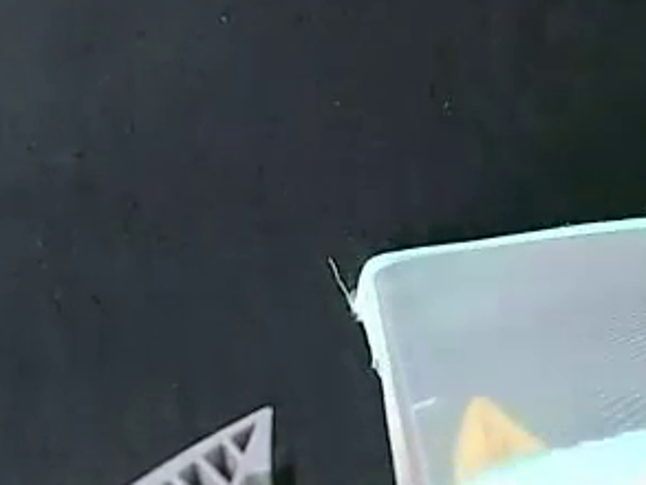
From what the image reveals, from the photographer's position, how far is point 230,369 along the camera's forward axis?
0.282 meters

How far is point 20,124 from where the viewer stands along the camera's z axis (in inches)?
11.52

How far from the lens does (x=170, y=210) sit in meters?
0.286

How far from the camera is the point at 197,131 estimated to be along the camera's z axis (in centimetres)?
28.7

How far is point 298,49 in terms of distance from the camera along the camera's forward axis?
0.935 ft

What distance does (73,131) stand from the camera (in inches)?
11.45

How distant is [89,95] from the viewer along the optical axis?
0.291 m

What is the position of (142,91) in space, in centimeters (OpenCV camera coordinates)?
(-5.2, -4.3, 28.9)

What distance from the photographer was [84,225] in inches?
11.37

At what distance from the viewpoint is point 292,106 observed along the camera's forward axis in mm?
284

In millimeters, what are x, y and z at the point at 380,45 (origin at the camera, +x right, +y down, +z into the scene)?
(16, -55, 283)
